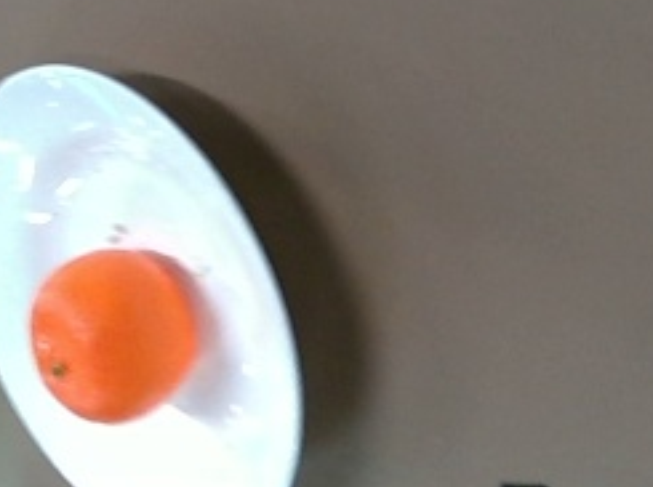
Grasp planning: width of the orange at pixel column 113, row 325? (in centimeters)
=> About 6.8 cm
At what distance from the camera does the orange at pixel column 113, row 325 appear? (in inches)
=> About 16.7 in
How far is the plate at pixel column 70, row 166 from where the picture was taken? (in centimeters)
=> About 48.0 cm
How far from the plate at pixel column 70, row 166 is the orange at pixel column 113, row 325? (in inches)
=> About 3.5 in
